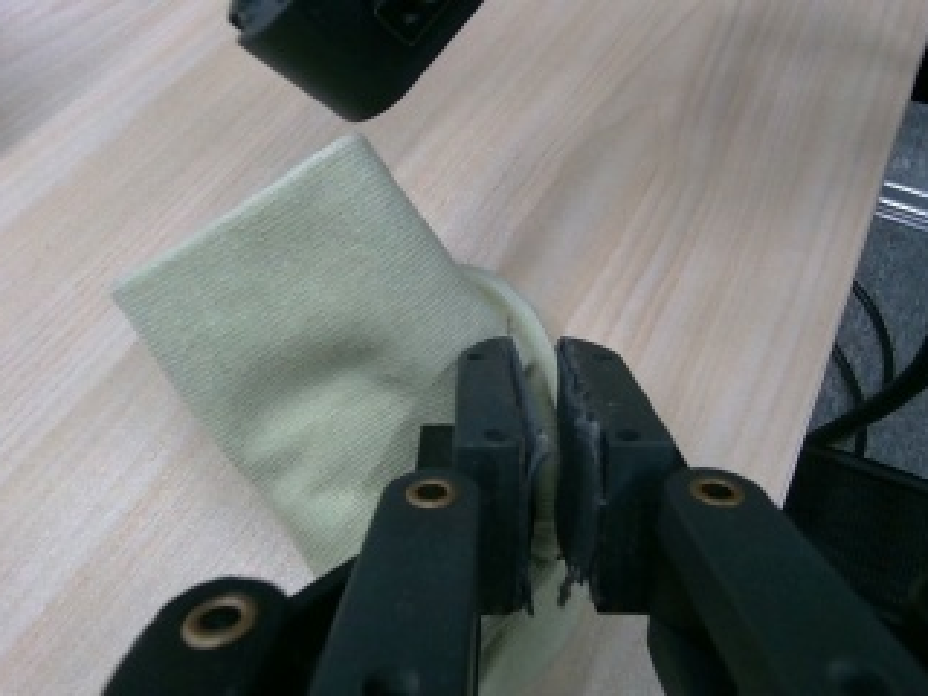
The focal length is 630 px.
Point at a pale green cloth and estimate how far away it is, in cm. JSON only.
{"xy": [311, 311], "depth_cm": 8.6}
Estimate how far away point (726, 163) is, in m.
0.16
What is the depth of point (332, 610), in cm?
6.4
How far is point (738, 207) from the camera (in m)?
0.16
